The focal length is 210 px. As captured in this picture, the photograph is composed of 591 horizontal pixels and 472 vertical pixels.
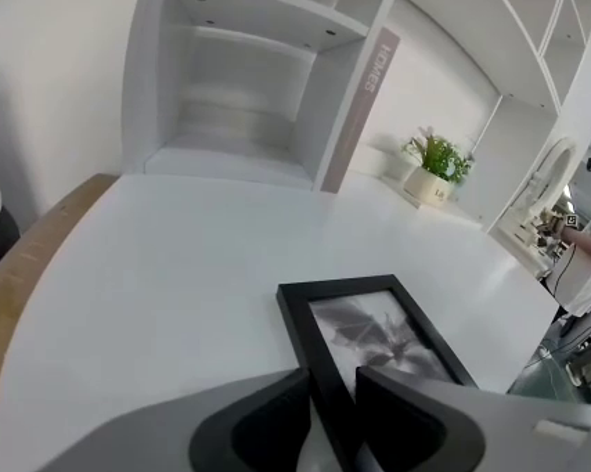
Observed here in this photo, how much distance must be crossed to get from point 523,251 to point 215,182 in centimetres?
154.3

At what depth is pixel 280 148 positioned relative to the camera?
49.3cm

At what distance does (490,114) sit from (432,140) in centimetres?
48.4

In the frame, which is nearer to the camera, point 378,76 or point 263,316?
point 263,316

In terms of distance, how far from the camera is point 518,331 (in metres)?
0.171

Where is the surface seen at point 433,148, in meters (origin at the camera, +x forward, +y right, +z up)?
(0.438, 0.332, 0.230)

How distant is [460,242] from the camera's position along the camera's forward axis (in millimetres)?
370

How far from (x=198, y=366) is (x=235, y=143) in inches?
17.57

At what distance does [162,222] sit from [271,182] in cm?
18.0

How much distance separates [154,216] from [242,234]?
95mm

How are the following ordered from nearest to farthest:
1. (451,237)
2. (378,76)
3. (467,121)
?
(378,76) < (451,237) < (467,121)

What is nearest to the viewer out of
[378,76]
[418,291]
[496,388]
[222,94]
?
[496,388]

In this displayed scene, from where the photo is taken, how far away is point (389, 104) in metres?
0.516

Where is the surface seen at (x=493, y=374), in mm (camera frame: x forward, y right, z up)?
(111, 178, -123)

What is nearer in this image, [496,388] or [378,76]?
[496,388]

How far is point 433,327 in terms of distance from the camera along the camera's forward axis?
0.136 meters

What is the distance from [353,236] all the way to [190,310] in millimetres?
198

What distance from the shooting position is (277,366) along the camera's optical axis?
4.23 inches

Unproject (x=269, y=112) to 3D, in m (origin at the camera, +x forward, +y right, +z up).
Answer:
(0.475, -0.068, 0.292)

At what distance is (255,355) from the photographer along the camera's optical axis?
0.365 feet

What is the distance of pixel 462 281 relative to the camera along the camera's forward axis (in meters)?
0.236

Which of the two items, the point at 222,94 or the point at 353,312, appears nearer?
the point at 353,312

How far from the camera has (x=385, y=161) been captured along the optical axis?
0.599 m
